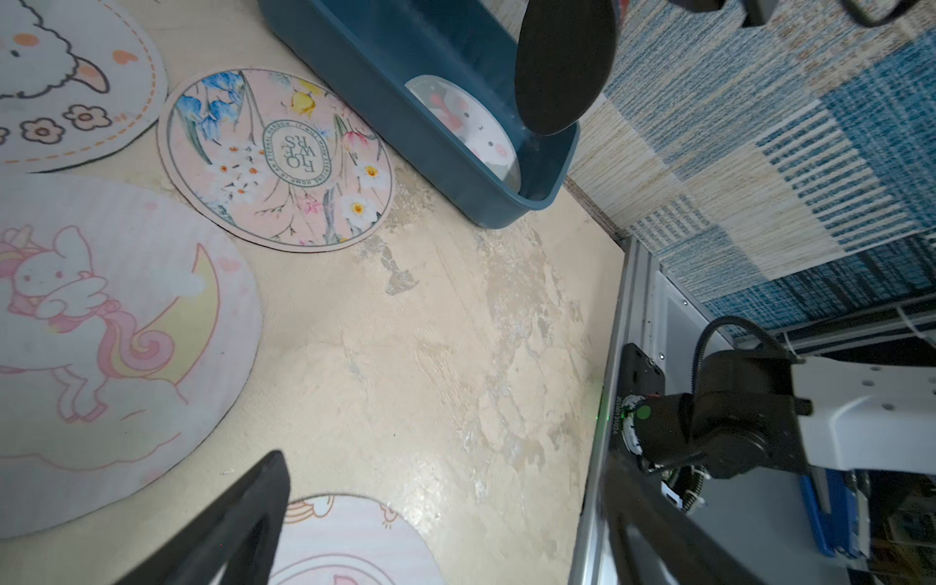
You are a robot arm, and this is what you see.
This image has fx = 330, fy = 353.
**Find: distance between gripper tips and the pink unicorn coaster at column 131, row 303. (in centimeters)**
20.8

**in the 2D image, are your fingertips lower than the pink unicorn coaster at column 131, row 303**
yes

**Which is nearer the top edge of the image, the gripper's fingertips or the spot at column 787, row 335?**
the spot at column 787, row 335

